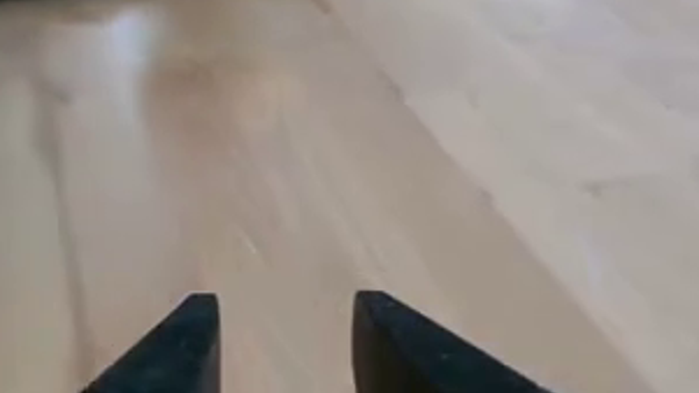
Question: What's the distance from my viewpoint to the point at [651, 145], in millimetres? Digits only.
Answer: 399

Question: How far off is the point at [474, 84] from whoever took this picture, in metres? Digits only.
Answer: 0.438

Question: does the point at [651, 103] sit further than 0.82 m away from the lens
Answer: no

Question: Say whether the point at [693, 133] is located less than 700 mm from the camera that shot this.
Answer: yes

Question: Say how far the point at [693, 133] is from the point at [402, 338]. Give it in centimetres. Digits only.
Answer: 36.3

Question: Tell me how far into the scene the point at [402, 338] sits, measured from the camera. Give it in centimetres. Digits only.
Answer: 9.0

